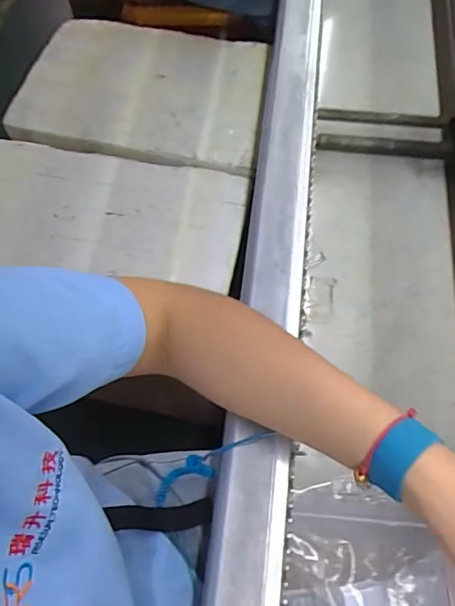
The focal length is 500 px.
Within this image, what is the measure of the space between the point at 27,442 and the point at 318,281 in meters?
0.371

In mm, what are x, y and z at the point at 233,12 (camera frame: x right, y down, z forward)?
(13, -593, 1018)

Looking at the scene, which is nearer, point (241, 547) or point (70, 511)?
point (70, 511)

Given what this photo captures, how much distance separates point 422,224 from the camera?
57.6cm

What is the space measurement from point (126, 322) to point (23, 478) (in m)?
0.104

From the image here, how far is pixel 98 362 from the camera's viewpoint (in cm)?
29.6

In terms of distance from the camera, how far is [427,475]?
0.252m

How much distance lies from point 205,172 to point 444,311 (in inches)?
17.15

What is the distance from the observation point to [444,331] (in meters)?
0.505

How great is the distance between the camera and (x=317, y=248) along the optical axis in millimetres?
560

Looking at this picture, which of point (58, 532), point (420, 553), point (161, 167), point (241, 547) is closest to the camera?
point (58, 532)

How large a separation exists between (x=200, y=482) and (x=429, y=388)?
0.830 feet

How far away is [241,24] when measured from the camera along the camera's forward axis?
1036 mm

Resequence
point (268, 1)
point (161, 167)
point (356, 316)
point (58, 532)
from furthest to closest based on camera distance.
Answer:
point (268, 1) > point (161, 167) > point (356, 316) > point (58, 532)

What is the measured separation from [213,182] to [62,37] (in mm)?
435

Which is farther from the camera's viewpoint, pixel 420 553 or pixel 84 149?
pixel 84 149

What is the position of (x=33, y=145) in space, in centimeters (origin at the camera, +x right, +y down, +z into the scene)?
(-31.6, -25.6, 81.5)

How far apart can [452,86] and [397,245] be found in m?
0.216

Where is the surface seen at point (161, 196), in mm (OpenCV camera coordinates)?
(-101, -162, 763)

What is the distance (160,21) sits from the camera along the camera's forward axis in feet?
3.374

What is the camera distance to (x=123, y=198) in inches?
29.95

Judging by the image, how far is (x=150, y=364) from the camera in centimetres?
36.0

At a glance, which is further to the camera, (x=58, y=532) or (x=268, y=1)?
(x=268, y=1)
